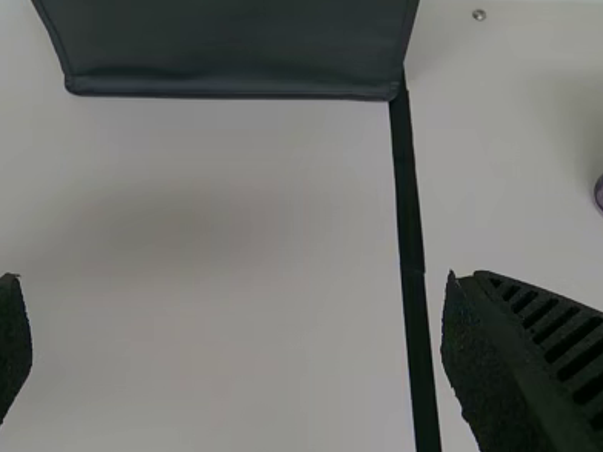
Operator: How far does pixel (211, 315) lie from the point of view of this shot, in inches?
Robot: About 17.7 in.
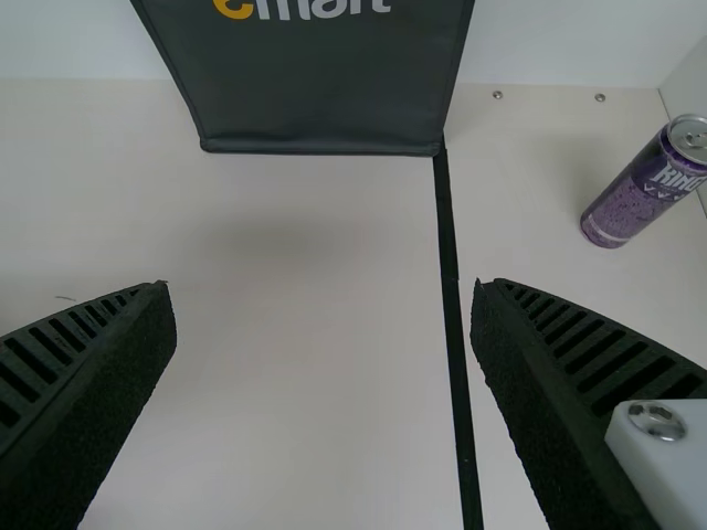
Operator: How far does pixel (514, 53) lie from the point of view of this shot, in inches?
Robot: About 21.9 in.
